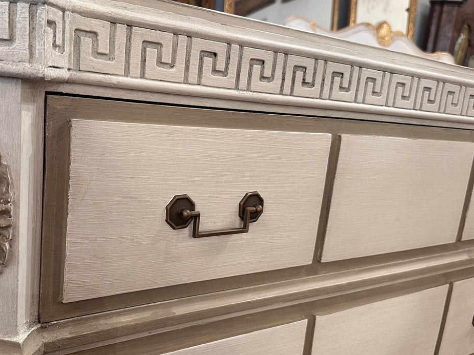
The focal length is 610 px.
(1) The brass drawer pull located at column 189, row 214 is how far from the camera? Answer in millimeters. Roughly is fine.
Solution: 647 millimetres
(2) The surface at column 295, row 257 is how far from the camera? Answer in millimeters. Roughly is fine.
Solution: 774 millimetres
(3) The surface at column 35, row 234 is how far from the camera? Answer in millimeters. Roughly is fine.
Solution: 568 millimetres
(4) The surface at column 137, row 296 is how far from the camera? Answer in millimeters. Roughly is fine.
Solution: 648 millimetres
(5) The surface at column 122, row 319 is how far from the camera? Answer in millimeters. Roughly is fine.
Solution: 634 millimetres
